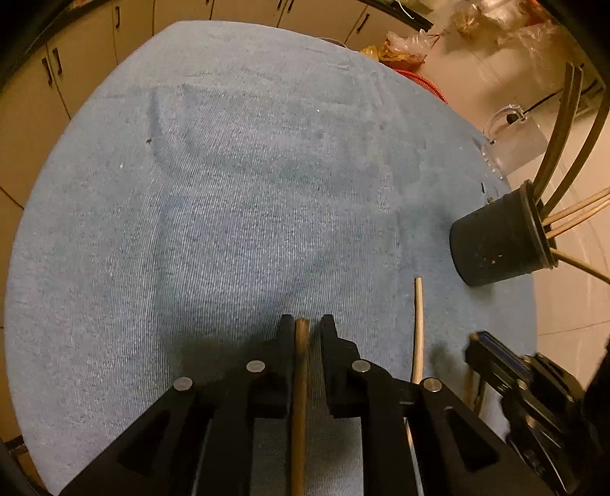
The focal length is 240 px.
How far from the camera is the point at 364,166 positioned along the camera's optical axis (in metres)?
0.178

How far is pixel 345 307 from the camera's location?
0.141 meters

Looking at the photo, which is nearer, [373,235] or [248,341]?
[248,341]

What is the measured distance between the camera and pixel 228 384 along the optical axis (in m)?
0.069

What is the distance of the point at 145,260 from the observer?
10.8 cm

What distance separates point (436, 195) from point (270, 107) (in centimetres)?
18.1

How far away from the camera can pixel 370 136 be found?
0.637ft

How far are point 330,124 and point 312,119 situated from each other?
1.7cm

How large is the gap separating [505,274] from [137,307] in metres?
0.275

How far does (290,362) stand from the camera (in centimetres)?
8.4

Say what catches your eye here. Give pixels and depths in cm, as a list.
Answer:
- loose chopstick [418,328]: 15.5 cm
- blue towel [229,191]: 13.5 cm
- darker chopstick [300,382]: 11.6 cm

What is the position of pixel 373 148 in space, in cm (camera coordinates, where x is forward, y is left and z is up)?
(19.0, -6.2, 10.4)

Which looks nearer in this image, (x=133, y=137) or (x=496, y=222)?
(x=133, y=137)

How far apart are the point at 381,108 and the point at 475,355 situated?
0.263 meters

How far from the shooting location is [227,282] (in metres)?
0.121

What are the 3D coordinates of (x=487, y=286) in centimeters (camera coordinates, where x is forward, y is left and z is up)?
(20.8, -20.8, -2.8)

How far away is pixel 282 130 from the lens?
0.527 ft

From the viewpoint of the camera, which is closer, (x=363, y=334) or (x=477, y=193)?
(x=363, y=334)
